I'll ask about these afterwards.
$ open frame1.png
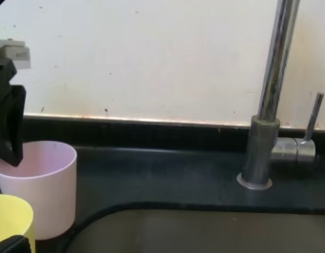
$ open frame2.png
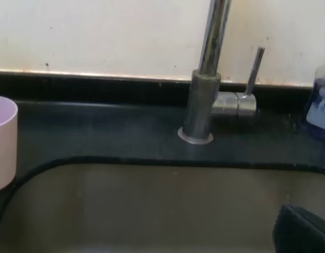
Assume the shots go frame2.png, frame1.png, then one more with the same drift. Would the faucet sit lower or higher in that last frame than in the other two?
Lower
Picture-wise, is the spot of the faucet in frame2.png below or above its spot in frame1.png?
Above
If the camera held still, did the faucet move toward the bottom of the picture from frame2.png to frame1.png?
Yes
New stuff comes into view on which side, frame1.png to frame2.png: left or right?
Right
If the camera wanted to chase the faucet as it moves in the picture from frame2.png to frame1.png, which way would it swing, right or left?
Right
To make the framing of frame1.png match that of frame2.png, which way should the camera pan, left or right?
Right
